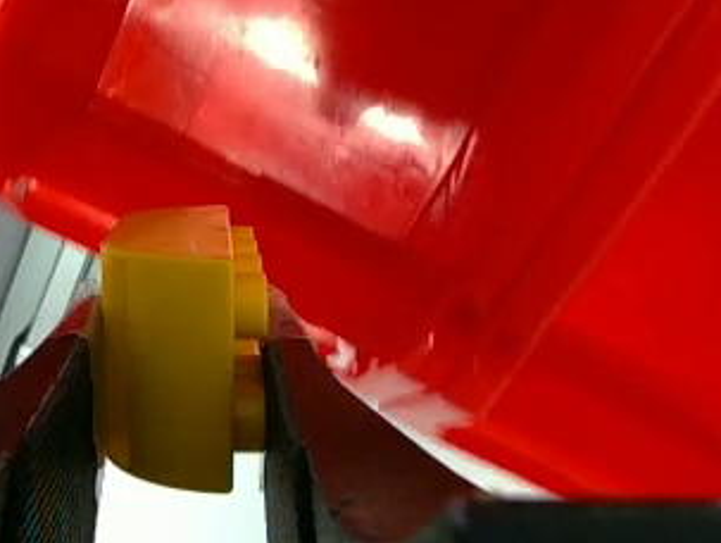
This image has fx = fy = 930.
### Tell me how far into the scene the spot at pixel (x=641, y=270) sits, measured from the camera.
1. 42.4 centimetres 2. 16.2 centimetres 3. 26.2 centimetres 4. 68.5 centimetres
3. 26.2 centimetres

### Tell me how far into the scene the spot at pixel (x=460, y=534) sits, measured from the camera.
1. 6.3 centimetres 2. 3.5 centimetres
2. 3.5 centimetres

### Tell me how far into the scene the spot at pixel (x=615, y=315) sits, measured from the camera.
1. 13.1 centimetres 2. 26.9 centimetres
2. 26.9 centimetres

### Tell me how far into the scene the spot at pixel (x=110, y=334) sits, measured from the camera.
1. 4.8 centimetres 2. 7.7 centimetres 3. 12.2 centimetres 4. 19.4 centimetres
3. 12.2 centimetres

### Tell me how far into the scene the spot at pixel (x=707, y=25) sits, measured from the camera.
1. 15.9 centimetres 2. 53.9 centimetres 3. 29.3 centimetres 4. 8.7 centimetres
1. 15.9 centimetres

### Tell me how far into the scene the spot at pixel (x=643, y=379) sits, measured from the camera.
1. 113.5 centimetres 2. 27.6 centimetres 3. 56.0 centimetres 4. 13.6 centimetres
2. 27.6 centimetres

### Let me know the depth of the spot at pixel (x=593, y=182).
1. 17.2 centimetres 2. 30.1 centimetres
1. 17.2 centimetres

